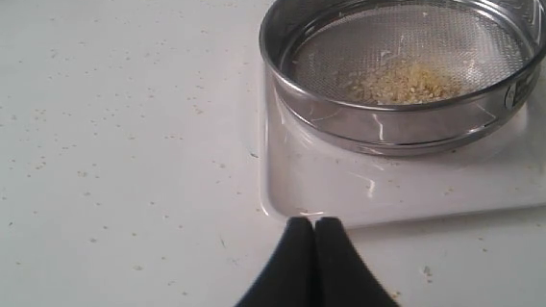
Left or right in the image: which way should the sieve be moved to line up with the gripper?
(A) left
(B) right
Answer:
(A) left
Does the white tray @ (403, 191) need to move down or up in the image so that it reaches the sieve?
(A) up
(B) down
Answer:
(A) up
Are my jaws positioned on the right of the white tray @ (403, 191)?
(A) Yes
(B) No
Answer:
(B) No
